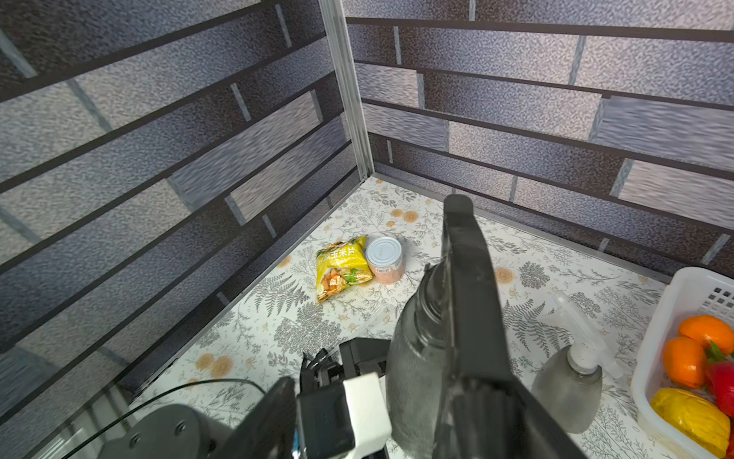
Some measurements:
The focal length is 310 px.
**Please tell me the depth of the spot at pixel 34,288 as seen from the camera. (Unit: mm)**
483 mm or so.

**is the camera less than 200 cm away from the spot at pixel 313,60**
Yes

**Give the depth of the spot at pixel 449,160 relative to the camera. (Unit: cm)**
It's roughly 74.7 cm from the lens.

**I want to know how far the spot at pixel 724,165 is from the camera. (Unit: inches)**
About 16.4 in from the camera.

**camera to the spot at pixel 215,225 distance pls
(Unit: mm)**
658 mm, roughly.

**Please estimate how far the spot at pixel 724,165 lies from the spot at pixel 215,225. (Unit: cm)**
Looks like 89.3 cm.

